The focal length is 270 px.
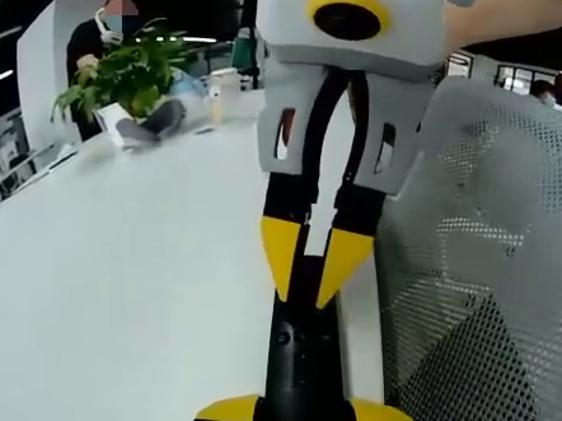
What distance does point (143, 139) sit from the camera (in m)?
0.525

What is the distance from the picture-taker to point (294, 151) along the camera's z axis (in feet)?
0.406

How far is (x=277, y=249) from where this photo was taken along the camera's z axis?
0.449 ft

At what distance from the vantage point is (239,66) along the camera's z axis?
1.599m

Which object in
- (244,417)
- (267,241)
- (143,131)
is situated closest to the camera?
(244,417)

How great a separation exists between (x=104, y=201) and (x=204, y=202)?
0.602 feet

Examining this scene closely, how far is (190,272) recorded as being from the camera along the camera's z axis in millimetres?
202

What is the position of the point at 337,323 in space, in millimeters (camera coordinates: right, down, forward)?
(31, 62, 138)

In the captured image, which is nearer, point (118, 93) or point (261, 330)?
point (261, 330)

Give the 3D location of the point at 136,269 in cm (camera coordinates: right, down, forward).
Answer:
(-13.0, 4.5, 21.1)

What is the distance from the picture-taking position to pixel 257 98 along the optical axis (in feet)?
3.507

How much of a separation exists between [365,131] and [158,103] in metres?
0.640

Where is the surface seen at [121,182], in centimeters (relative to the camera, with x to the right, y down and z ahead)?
(-27.0, -6.1, 40.0)

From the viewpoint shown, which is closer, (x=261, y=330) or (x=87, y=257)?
(x=261, y=330)

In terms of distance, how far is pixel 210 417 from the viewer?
77 mm

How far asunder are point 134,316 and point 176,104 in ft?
1.894

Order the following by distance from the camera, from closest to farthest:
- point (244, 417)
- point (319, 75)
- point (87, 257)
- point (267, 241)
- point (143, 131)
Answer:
point (244, 417), point (319, 75), point (267, 241), point (87, 257), point (143, 131)

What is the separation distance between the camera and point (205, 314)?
0.545 ft

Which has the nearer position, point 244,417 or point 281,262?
point 244,417

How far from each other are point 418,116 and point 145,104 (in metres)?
0.653

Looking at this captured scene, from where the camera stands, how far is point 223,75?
57.5 cm

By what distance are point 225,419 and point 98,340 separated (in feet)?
0.444

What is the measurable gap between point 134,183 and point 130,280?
0.233 m
